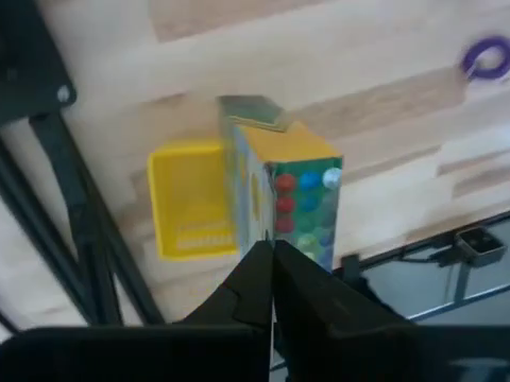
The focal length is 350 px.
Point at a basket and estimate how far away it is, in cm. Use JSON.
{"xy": [191, 212], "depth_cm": 35.5}
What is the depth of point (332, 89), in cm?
33.8
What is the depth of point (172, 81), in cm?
30.2
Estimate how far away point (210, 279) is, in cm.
42.4
